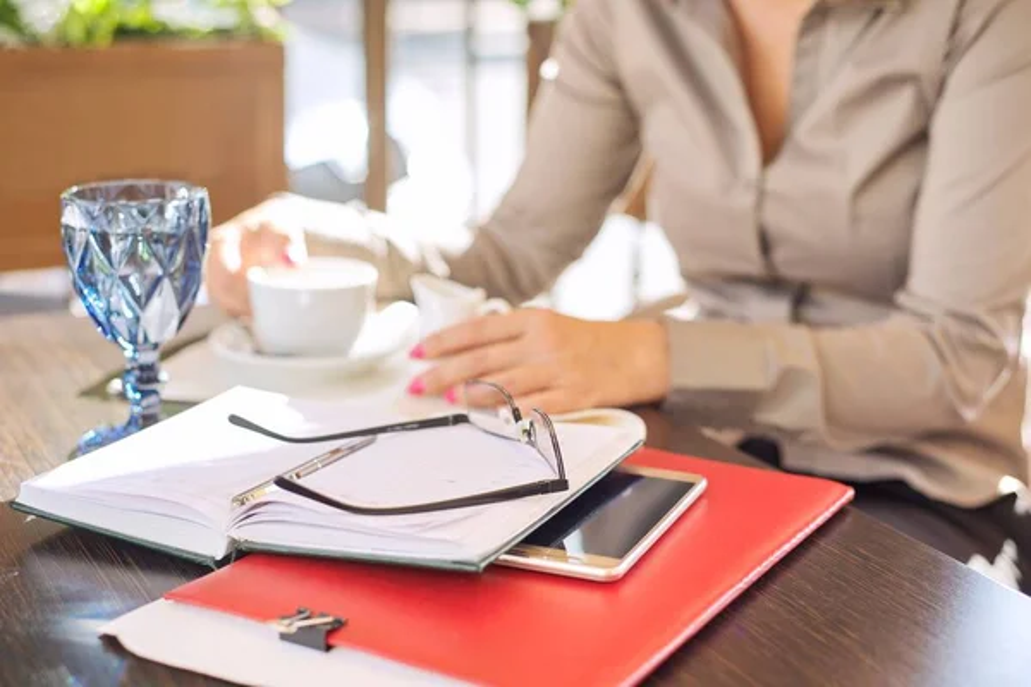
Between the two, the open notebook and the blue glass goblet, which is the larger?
the open notebook
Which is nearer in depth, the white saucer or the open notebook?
the open notebook
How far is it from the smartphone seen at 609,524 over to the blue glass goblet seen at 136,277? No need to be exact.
33 cm
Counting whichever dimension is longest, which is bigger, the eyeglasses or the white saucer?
the eyeglasses
